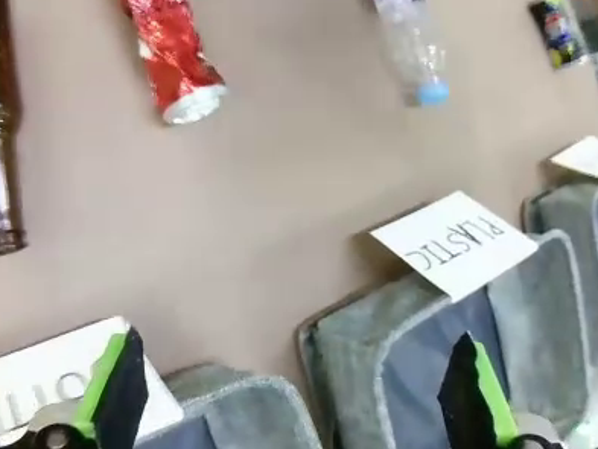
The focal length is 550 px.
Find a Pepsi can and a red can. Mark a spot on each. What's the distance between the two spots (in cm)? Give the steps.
Pepsi can: pixel (559, 29), depth ≈ 73.4 cm
Red can: pixel (168, 35), depth ≈ 38.9 cm
Offset in the image plane ≈ 56.0 cm
Depth offset = 73.4 - 38.9 = 34.5 cm
Total distance = sqrt(offset in the image plane^2 + depth offset^2) = sqrt(56.0^2 + 34.5^2) = 65.8 cm
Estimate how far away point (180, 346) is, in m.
0.396
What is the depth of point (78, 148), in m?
0.386
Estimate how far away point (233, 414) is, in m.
0.400
